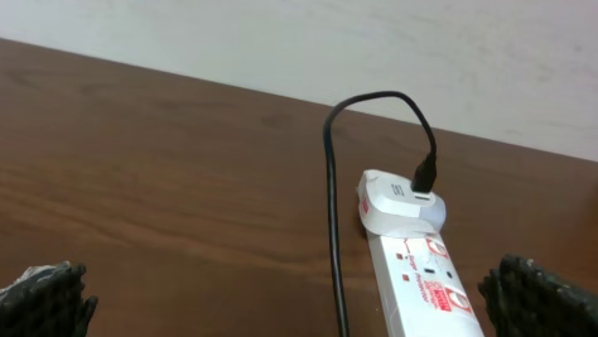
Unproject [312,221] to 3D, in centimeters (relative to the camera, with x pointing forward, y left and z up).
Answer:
(37.9, -1.2, -4.8)

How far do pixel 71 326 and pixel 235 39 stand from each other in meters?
0.540

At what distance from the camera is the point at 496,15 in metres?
0.558

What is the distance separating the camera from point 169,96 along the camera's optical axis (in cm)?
53.4

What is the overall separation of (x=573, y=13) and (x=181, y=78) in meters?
0.548

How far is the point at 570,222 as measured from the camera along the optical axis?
49.6 centimetres

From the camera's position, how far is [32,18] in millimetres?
558

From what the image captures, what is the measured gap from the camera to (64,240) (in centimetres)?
30.0

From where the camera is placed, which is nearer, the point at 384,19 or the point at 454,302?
the point at 454,302

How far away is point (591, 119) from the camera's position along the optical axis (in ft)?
2.105

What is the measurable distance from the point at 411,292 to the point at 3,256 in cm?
29.2

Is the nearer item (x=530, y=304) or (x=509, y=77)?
(x=530, y=304)

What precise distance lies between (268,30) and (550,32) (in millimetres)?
390

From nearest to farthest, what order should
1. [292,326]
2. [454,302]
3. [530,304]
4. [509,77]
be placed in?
1. [530,304]
2. [292,326]
3. [454,302]
4. [509,77]

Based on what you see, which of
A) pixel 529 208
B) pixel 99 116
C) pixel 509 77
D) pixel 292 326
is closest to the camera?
pixel 292 326

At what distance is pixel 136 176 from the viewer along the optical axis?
0.380 metres

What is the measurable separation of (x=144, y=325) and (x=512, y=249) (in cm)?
35.6

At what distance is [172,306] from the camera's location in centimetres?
27.4

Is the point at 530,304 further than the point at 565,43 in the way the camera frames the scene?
No

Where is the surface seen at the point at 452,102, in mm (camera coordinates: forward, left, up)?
(628, -231, 100)

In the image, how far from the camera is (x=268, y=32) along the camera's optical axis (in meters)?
0.570

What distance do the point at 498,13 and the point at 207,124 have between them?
418 millimetres

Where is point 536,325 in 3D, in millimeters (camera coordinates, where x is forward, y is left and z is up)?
(81, -45, -30)
